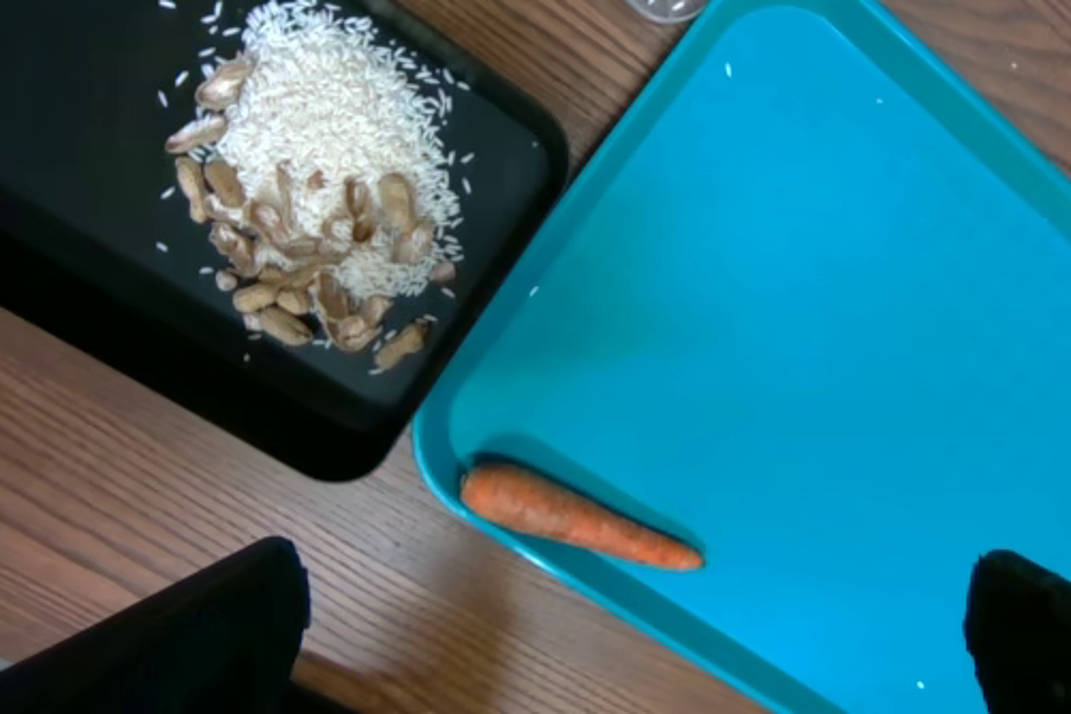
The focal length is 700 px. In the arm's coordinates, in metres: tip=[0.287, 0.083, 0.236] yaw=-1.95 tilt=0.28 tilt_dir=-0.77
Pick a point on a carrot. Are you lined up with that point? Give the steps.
Carrot: pixel (511, 497)
Spot straight below the gripper: (582, 303)
Error right in the image ~ -0.034 m
Error up in the image ~ -0.086 m
Image right, in the arm's axes = (cos(yaw), sin(yaw)) = (cos(-1.95), sin(-1.95)) = (-0.370, -0.929)
Image up, in the arm's axes = (-sin(yaw), cos(yaw)) = (0.929, -0.370)
Move = error right * image right + error up * image up = -0.034 * (-0.370, -0.929) + (-0.086) * (0.929, -0.370) = (-0.067, 0.063) m
New position = tip + move = (0.287, 0.083) + (-0.067, 0.063) = (0.220, 0.146) m
Distance to move = sqrt((-0.067)**2 + 0.063**2) = 0.092 m
Lined up (within 0.02 m)? 0.092 >= 0.02, so no
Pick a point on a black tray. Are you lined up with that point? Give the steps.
Black tray: pixel (69, 41)
Spot straight below the gripper: (582, 303)
Error right in the image ~ -0.210 m
Error up in the image ~ 0.110 m
Image right, in the arm's axes = (cos(yaw), sin(yaw)) = (cos(-1.95), sin(-1.95)) = (-0.370, -0.929)
Image up, in the arm's axes = (-sin(yaw), cos(yaw)) = (0.929, -0.370)
Move = error right * image right + error up * image up = -0.210 * (-0.370, -0.929) + 0.110 * (0.929, -0.370) = (0.180, 0.154) m
New position = tip + move = (0.287, 0.083) + (0.180, 0.154) = (0.467, 0.237) m
Distance to move = sqrt(0.180**2 + 0.154**2) = 0.237 m
Lined up (within 0.02 m)? 0.237 >= 0.02, so no
